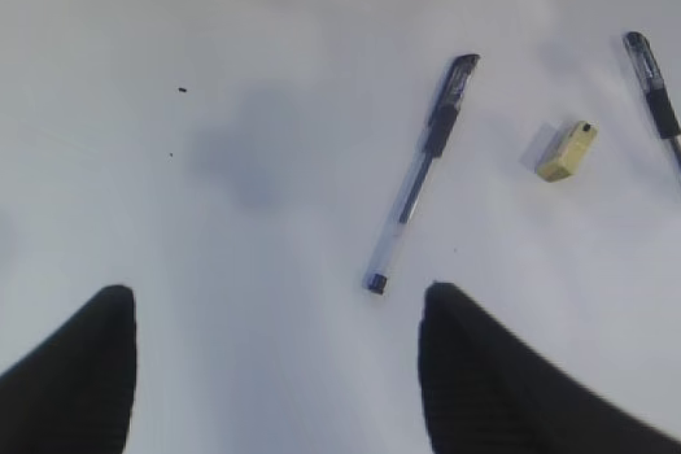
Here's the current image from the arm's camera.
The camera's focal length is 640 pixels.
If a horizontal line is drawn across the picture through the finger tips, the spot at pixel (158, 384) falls below it.
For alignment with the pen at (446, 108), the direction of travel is right.
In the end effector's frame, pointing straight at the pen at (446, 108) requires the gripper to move down.
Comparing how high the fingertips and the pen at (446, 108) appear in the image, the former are lower.
